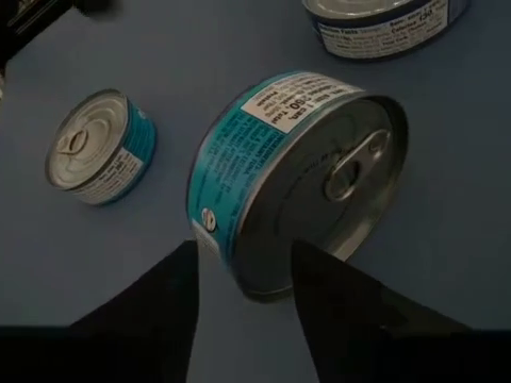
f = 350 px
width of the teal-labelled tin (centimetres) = 7.1
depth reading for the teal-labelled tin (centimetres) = 11.0
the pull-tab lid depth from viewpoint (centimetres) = 12.8
